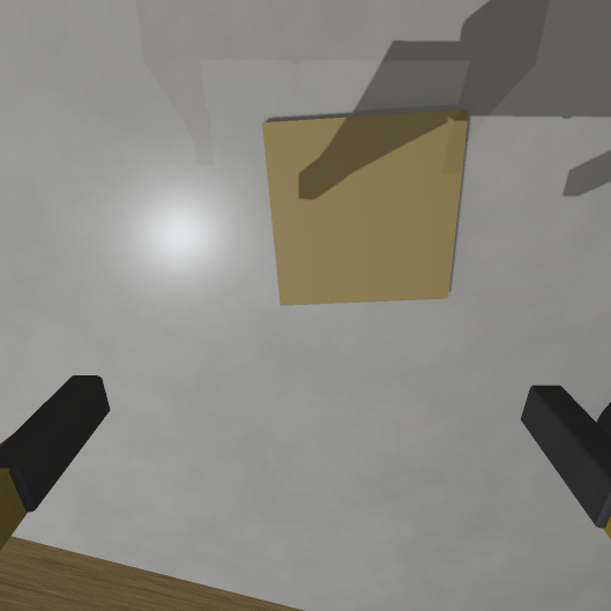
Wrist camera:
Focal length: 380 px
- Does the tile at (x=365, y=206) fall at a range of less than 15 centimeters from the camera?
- nope
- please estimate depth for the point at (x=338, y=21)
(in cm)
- The depth is 16.4 centimeters.
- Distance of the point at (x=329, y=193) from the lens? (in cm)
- Roughly 18.9 centimeters from the viewpoint.
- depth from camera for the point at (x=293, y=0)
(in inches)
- It's 6.3 inches away.
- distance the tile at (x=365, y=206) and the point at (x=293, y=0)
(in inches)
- That's roughly 3.7 inches.
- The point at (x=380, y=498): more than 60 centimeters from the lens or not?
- nope
